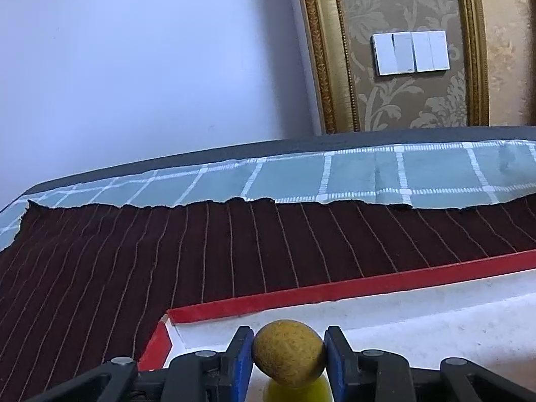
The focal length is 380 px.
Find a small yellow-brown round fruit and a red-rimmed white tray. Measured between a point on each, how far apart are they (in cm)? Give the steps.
Small yellow-brown round fruit: at (288, 349), depth ~ 13.4 cm
Red-rimmed white tray: at (494, 310), depth ~ 21.5 cm
Gap across the image ~ 13.0 cm
Depth gap = 21.5 - 13.4 = 8.1 cm
Straight-line distance = sqrt(gap across the image**2 + depth gap**2) = sqrt(13.0**2 + 8.1**2) = 15.3 cm
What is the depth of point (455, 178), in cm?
38.0
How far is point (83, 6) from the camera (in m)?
0.634
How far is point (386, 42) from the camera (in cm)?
67.1
